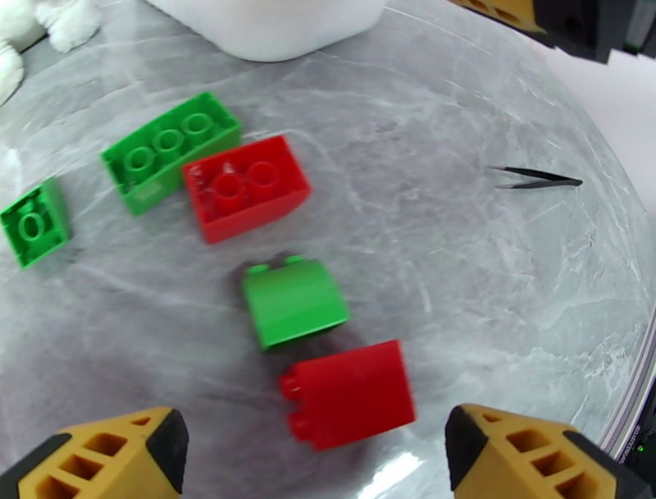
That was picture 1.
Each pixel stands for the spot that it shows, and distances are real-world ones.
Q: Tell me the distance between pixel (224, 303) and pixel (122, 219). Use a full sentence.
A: distance from pixel (224, 303) to pixel (122, 219) is roughly 6.6cm
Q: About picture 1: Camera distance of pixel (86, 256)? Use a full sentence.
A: Relative to the camera, pixel (86, 256) sits at a depth of 13.5cm.
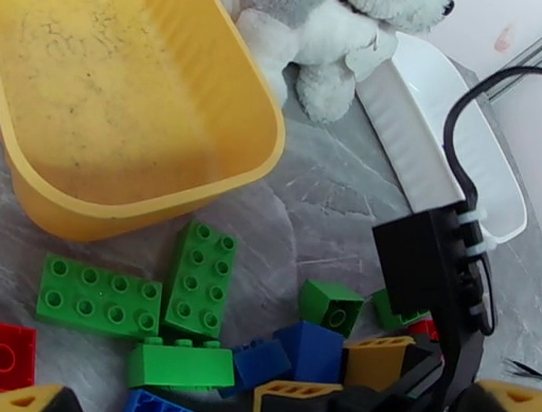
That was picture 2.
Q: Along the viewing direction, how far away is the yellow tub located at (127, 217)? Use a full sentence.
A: The distance from the camera to the yellow tub located at (127, 217) is 18.2cm.
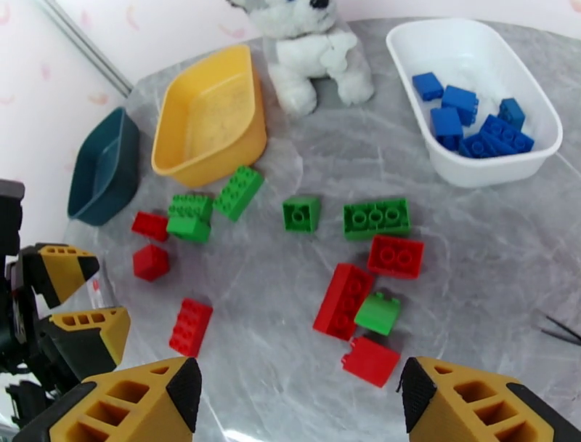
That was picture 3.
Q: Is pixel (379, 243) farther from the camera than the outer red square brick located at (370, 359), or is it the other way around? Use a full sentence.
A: Measured from the camera, the farther of pixel (379, 243) and the outer red square brick located at (370, 359) is pixel (379, 243).
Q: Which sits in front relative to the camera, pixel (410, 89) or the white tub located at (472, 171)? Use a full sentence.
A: Of pixel (410, 89) and the white tub located at (472, 171), the camera is closer to the white tub located at (472, 171).
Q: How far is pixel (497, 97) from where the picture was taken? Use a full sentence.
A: Pixel (497, 97) has a depth from the camera of 30.3cm.
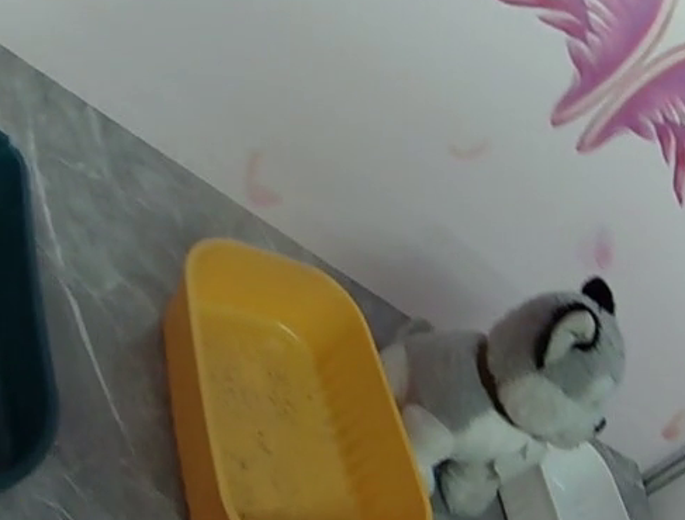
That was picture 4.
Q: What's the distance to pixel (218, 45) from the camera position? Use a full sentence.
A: Pixel (218, 45) is at a depth of 49.8cm.
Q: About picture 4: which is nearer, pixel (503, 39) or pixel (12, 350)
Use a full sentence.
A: Of pixel (503, 39) and pixel (12, 350), the lower depth value goes to pixel (12, 350).
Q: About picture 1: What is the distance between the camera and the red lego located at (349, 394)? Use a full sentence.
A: Looking through the camera, the red lego located at (349, 394) is about 10.9cm away.
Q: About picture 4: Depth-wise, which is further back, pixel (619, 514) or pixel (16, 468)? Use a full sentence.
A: As for pixel (619, 514) and pixel (16, 468), the farther away is pixel (619, 514).
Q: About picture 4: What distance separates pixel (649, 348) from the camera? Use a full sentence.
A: The estimated depth of pixel (649, 348) from the camera is 69.0cm.
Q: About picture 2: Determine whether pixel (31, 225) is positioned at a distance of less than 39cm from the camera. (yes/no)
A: Yes
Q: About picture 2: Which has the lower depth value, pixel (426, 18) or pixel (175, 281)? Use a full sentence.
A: The nearer to the camera, of pixel (426, 18) and pixel (175, 281), is pixel (175, 281).
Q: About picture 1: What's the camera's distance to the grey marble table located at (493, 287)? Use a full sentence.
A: The camera sees the grey marble table located at (493, 287) at a depth of 17.1cm.
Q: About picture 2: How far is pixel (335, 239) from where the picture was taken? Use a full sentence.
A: Seen from the camera, pixel (335, 239) lies at a depth of 34.0cm.
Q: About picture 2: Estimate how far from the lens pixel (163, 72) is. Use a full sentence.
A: The distance between the camera and pixel (163, 72) comes out to 30.9cm.
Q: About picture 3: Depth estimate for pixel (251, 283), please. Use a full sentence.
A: The depth at pixel (251, 283) is 32.5cm.
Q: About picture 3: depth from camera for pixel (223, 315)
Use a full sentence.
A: The distance between the lens and pixel (223, 315) is 32.1cm.
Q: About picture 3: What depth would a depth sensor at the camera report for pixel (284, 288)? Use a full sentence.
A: The depth of pixel (284, 288) is 31.0cm.
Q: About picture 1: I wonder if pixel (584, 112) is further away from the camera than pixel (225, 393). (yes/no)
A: Yes
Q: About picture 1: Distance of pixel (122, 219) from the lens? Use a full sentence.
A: Pixel (122, 219) appears at a camera distance of 14.5cm.
